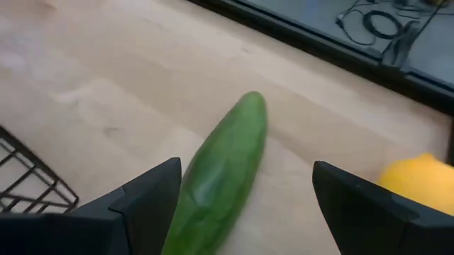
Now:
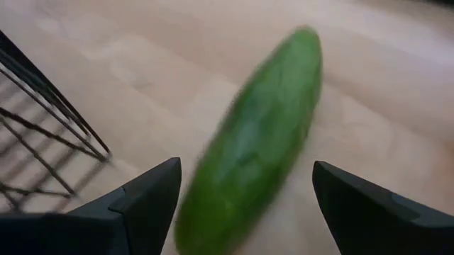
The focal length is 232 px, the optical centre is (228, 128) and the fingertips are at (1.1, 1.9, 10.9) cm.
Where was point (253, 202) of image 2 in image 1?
[207, 248]
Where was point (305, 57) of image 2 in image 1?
[252, 121]
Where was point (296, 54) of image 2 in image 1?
[246, 118]
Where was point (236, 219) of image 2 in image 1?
out of view
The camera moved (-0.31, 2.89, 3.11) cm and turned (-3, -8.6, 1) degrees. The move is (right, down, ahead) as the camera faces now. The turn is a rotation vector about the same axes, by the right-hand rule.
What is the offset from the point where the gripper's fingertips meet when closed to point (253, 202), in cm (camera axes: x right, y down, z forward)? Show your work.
Match in image 1: (207, 248)
Lens distortion: small
Without the rotation = (207, 248) rotated by (3, 8.6, -1) degrees = (244, 233)
Disparity in y = 233 − 202 = 31 px
Pixels from centre = 233 − 128 = 105 px
Depth = (focal length × move down − pixels from centre × move ahead) ÷ disparity = (232 × 2.89 − 105 × 3.11) ÷ 31 = (670.48 − 326.55) ÷ 31 = 343.93 ÷ 31 = 11.1 cm
Right of the camera = (x − centre x) × depth ÷ focal length = (253 − 228) × 11.1 ÷ 232 = 1.2 cm
Down from the camera = (y − centre y) × depth ÷ focal length = (202 − 128) × 11.1 ÷ 232 = 3.5 cm
From the fingertips = (right, down, depth) − fingertips = (1.2, 3.5, 11.1) − (1.1, 1.9, 10.9) = (0.1, 1.6, 0.2) cm
Is that point where the fingertips would close? maybe
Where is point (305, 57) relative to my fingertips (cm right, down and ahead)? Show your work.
Match in image 1: (252, 121)
Lens distortion: small
Without the rotation = (252, 121) rotated by (3, 8.6, -1) degrees = (288, 108)
Disparity in y = 108 − 57 = 51 px
Pixels from centre = 108 − 128 = -20 px
Depth = (focal length × move down − pixels from centre × move ahead) ÷ disparity = (232 × 2.89 − (-20) × 3.11) ÷ 51 = (670.48 − (-62.2)) ÷ 51 = 732.68 ÷ 51 = 14.4 cm
Right of the camera = (x − centre x) × depth ÷ focal length = (305 − 228) × 14.4 ÷ 232 = 4.8 cm
Down from the camera = (y − centre y) × depth ÷ focal length = (57 − 128) × 14.4 ÷ 232 = -4.4 cm
From the fingertips = (right, down, depth) − fingertips = (4.8, -4.4, 14.4) − (1.1, 1.9, 10.9) = (3.7, -6.3, 3.5) cm
Is that point where the fingertips would close? no
